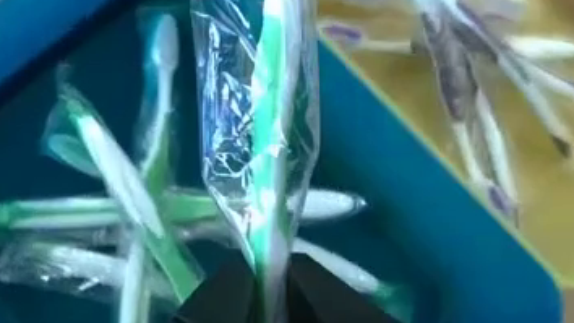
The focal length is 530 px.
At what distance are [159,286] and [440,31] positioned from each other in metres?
0.192

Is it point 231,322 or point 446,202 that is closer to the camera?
point 231,322

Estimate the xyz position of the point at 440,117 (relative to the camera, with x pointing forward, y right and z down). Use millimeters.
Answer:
(295, 80, -23)

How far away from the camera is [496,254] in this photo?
0.773 feet

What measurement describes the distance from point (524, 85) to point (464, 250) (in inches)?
4.16

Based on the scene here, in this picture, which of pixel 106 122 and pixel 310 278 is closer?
pixel 310 278

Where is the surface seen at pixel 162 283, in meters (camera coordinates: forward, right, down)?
(0.230, -0.056, 0.055)

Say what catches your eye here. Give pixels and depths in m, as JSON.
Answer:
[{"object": "green-handled toothbrush", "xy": [268, 77], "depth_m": 0.102}]

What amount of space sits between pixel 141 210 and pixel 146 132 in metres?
0.039

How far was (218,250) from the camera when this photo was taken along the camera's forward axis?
0.242m

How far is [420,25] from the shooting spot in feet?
0.944

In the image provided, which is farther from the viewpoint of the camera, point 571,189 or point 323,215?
point 571,189

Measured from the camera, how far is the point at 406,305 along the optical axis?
10.61 inches

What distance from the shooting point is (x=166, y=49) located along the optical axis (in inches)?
10.03

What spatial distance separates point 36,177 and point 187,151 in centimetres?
7.4

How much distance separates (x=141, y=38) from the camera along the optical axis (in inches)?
10.27

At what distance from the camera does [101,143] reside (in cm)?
22.1

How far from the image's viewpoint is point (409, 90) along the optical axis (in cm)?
29.7
